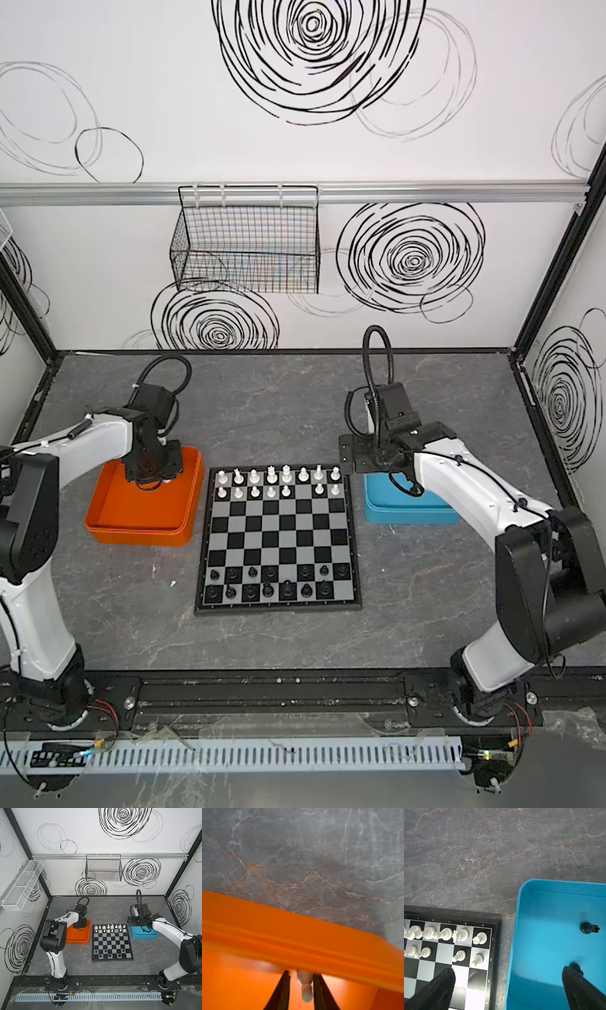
Lateral shift needed to align the end effector with the black rook at (589,928), in inches?
right 4.9 in
Question for the scene: gripper goes 4 in ahead in its facing direction — is the black rook at (589,928) still beyond it?
no
